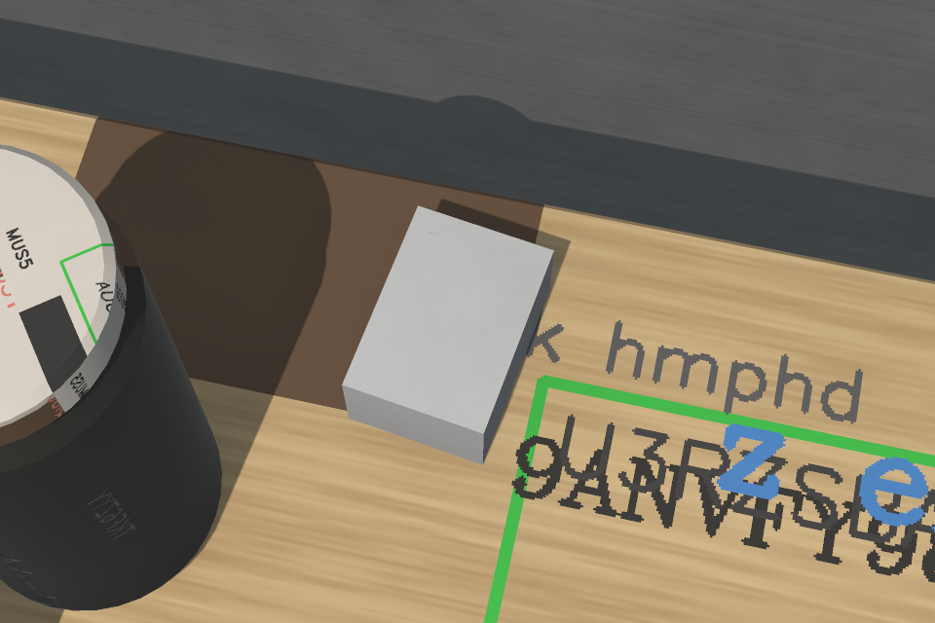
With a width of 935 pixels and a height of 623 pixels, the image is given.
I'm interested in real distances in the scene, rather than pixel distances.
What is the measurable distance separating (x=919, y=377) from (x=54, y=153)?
263 mm

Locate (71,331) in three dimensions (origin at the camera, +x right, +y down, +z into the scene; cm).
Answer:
(-7.7, 0.4, 32.7)

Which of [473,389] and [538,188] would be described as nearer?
[473,389]

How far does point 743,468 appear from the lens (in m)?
0.465

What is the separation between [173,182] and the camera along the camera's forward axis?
1.642 feet

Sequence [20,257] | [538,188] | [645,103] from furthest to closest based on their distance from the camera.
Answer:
[538,188] → [645,103] → [20,257]

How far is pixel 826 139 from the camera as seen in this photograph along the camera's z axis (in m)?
0.910

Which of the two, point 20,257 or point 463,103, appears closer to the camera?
point 20,257

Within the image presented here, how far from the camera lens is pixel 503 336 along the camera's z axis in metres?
0.452

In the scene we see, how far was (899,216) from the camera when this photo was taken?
96.8 centimetres

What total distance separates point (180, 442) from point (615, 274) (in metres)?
0.149

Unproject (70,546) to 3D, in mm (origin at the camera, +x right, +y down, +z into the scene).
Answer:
(-92, 55, 389)

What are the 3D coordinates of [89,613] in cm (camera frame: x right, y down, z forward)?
(-10.1, 8.1, 44.9)

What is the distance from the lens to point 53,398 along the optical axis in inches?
12.85

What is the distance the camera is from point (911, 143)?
35.21 inches

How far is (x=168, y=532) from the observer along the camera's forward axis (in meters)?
0.421

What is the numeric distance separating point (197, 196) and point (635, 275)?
13.2 centimetres

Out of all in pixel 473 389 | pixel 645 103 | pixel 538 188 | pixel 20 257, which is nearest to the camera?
pixel 20 257

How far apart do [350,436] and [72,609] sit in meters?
0.088

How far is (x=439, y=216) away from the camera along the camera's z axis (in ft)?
1.530

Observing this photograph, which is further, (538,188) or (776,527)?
(538,188)

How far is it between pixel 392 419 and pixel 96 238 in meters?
0.140
